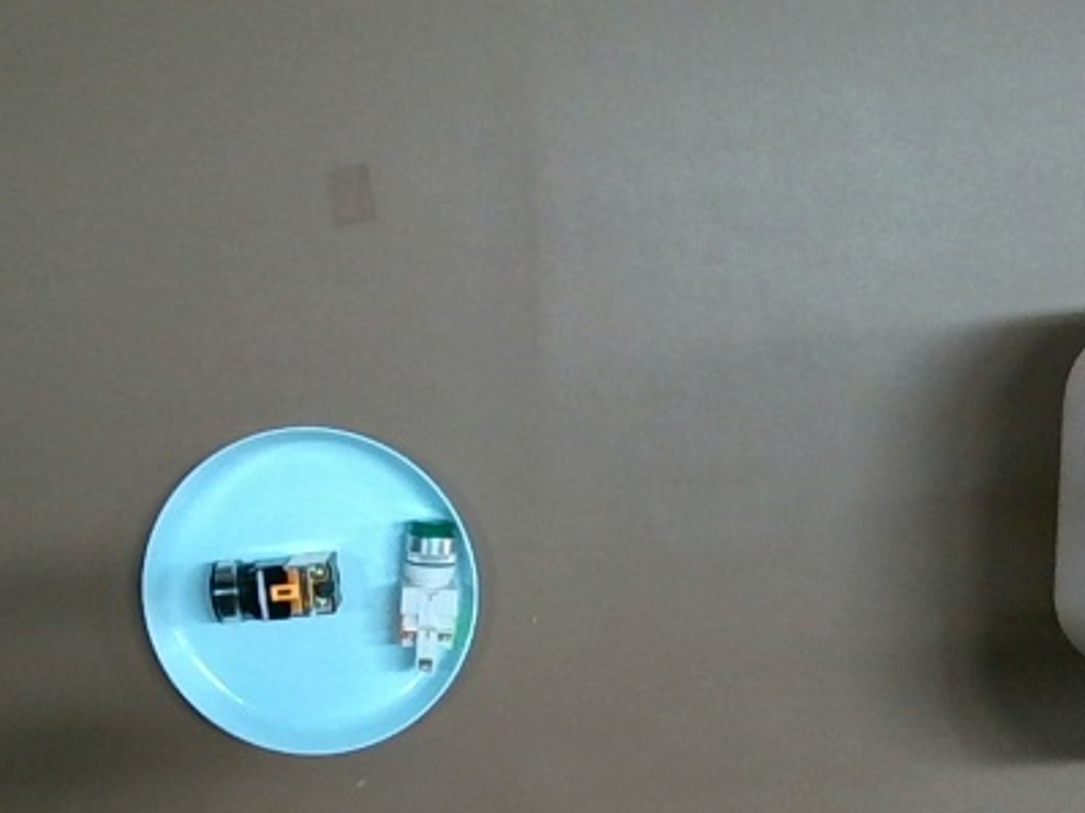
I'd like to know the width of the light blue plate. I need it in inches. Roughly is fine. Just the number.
7
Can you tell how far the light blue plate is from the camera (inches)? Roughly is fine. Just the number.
24
